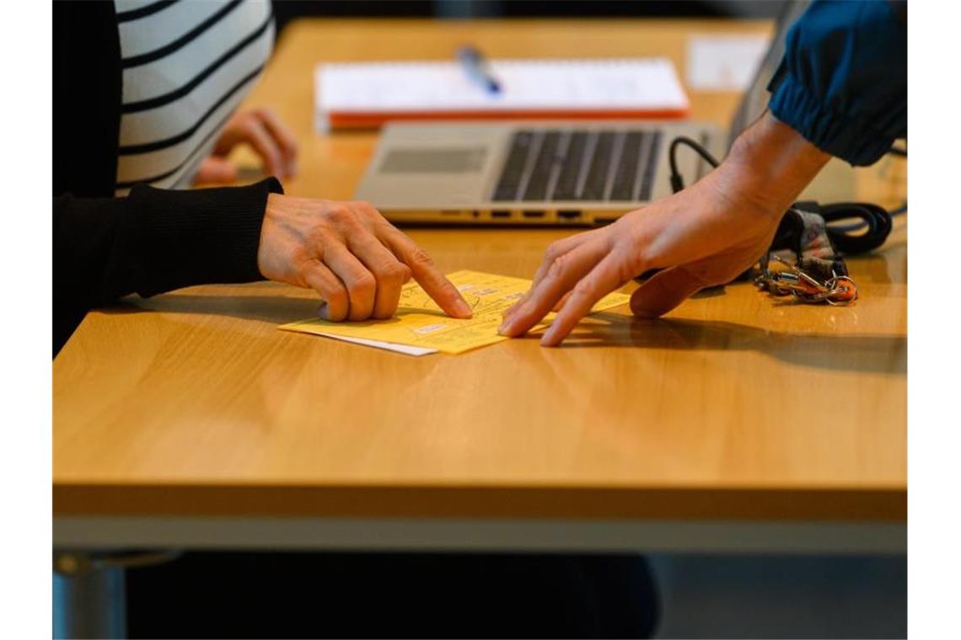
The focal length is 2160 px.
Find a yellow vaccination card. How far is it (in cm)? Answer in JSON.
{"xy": [437, 322], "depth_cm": 113.2}
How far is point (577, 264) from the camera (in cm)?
110.2
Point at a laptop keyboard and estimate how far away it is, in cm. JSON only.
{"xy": [578, 166], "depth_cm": 140.2}
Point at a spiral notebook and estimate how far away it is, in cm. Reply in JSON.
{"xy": [513, 101], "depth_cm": 164.7}
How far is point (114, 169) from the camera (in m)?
1.324
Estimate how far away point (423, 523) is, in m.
0.942
